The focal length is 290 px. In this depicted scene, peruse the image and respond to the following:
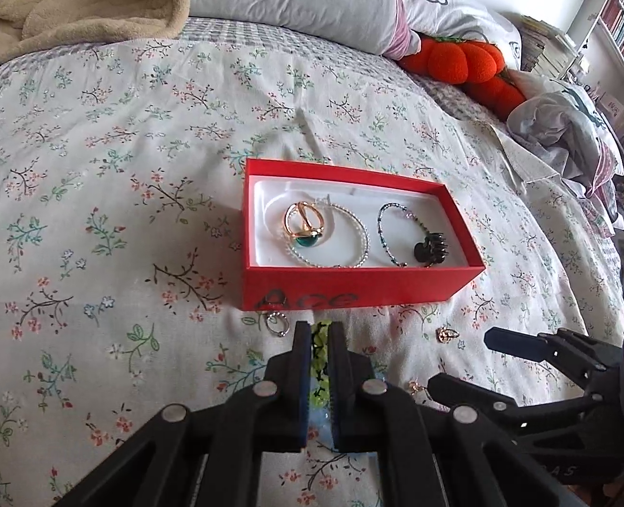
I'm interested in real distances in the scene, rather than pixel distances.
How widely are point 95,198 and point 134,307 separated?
0.362 feet

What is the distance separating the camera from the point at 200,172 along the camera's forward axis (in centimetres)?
24.5

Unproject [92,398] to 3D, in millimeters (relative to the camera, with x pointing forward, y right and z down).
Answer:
(121, -129, 84)

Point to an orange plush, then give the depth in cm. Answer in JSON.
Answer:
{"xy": [464, 60], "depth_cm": 61.1}

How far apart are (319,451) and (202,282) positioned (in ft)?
0.445

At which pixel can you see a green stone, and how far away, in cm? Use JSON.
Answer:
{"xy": [308, 240], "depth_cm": 19.0}

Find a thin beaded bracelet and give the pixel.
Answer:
[386,237]

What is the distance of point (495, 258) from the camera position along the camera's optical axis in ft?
1.020

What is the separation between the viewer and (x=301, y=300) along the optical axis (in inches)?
7.47

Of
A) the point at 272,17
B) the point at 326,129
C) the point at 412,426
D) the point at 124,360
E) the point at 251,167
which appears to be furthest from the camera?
the point at 272,17

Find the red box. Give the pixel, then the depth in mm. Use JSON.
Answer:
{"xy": [354, 287], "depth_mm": 185}

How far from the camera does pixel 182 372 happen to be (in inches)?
6.13

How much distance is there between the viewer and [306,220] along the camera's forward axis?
186 mm

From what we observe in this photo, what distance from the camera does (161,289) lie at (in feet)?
0.573

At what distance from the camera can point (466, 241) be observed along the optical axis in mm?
218

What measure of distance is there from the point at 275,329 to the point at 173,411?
0.419 ft

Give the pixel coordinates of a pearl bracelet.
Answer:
(359, 237)

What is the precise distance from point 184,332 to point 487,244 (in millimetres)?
342

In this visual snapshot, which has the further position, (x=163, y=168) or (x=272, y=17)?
(x=272, y=17)

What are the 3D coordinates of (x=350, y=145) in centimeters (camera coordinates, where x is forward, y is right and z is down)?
(34.7, 4.7, -13.5)

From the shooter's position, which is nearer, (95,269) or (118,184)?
(95,269)

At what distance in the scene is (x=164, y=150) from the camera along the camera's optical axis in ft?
0.818
